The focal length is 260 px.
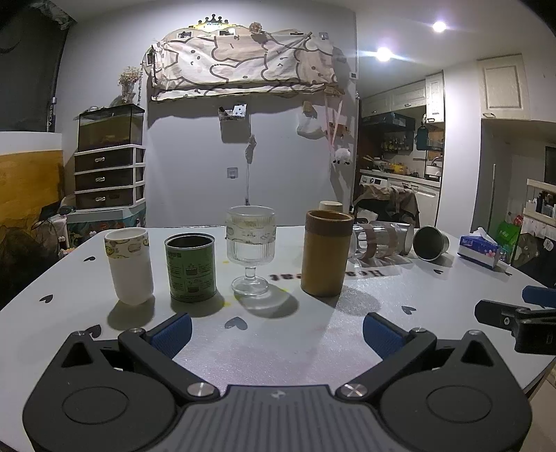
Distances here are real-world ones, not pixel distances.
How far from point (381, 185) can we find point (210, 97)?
2.252m

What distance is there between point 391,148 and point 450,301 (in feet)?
11.251

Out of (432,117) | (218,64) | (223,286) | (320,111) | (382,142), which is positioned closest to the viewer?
(223,286)

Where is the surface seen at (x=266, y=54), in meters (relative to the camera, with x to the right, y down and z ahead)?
(-0.055, -1.010, 1.026)

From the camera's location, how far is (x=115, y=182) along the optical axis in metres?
0.959

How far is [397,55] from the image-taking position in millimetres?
1516

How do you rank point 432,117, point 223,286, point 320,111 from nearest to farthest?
1. point 223,286
2. point 320,111
3. point 432,117

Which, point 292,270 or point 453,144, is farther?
point 453,144

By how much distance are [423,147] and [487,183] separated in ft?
4.293

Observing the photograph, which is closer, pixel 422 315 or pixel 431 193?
pixel 422 315

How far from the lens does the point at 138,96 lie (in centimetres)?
101.5

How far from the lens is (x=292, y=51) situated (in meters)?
1.039

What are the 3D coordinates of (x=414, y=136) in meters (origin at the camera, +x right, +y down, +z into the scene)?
(1.696, -1.453, 2.650)

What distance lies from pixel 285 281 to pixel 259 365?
197 millimetres

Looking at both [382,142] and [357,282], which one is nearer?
[357,282]

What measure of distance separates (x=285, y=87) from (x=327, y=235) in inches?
43.24

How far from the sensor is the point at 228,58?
1.005m

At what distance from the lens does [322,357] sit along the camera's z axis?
25.9cm

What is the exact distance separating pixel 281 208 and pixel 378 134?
2814 mm

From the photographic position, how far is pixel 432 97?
173.3cm

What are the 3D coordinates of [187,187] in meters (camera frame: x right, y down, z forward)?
(-0.454, -0.337, 1.236)

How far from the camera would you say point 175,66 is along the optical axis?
965 mm

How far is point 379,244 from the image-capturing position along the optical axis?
1.662 ft
